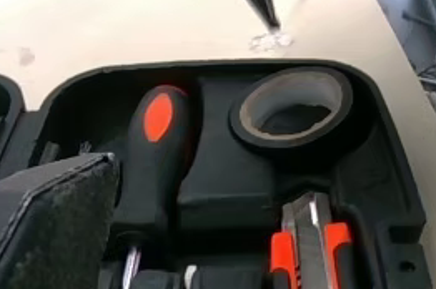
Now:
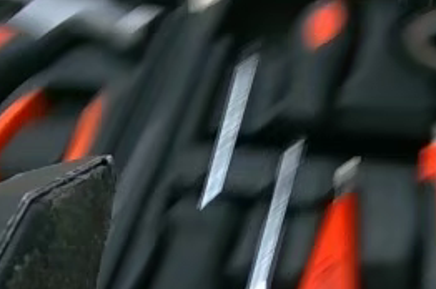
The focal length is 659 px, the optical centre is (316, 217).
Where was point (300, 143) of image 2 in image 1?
[136, 250]
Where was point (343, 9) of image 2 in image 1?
[180, 96]
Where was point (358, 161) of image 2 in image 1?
[202, 263]
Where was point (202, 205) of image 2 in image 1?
out of view
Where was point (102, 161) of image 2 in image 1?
on the gripper
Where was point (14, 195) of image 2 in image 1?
on the gripper
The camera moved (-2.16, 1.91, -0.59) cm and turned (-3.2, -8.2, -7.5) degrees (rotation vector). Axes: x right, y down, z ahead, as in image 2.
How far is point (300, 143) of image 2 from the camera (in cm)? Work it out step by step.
In image 1: (136, 250)
Lens distortion: small
Corrected for the turn = (136, 250) rotated by (3.2, 8.2, 7.5) degrees = (234, 196)
Disparity in x = 234 - 300 = -66 px
Pixels from centre = 234 - 316 = -82 px
Depth = (focal length × move right - pixels from centre × move ahead) / disparity = (659 × (-2.16) - (-82) × (-0.59)) / (-66) = (-1423.44 - 48.38) / (-66) = -1471.82 / (-66) = 22.3 cm
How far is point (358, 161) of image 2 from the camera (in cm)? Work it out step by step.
In image 1: (202, 263)
Lens distortion: small
Corrected for the turn = (202, 263) rotated by (3.2, 8.2, 7.5) degrees = (295, 217)
Disparity in x = 295 - 358 = -63 px
Pixels from centre = 295 - 316 = -21 px
Depth = (focal length × move right - pixels from centre × move ahead) / disparity = (659 × (-2.16) - (-21) × (-0.59)) / (-63) = (-1423.44 - 12.39) / (-63) = -1435.83 / (-63) = 22.8 cm
